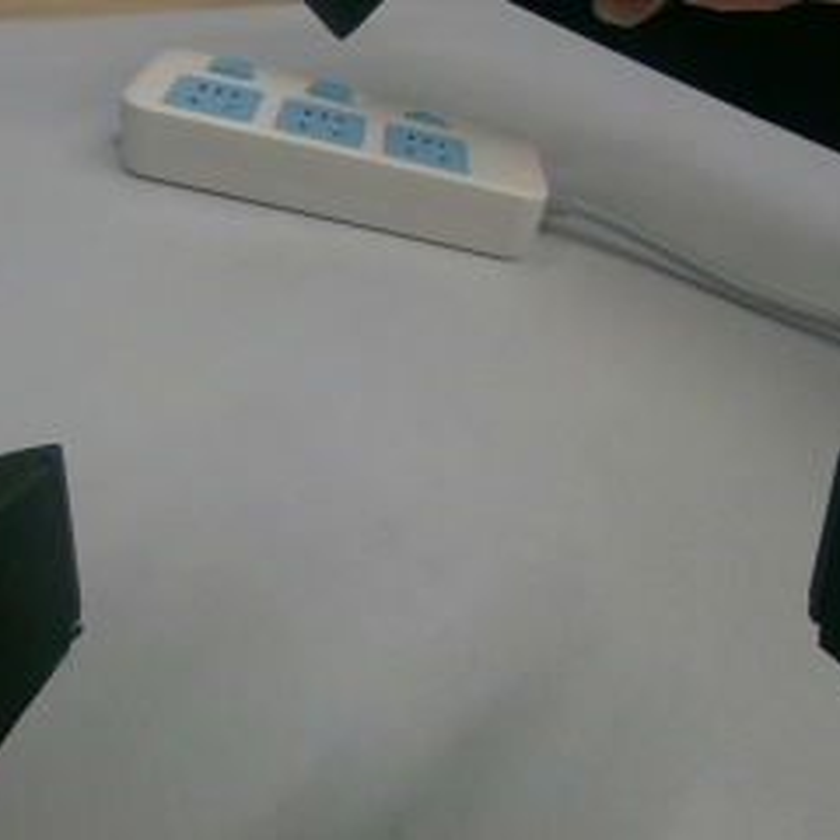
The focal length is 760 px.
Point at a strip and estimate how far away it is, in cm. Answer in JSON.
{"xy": [334, 148], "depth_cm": 28.3}
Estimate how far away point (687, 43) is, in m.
0.615
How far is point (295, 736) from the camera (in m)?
0.152
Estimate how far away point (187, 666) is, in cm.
15.8
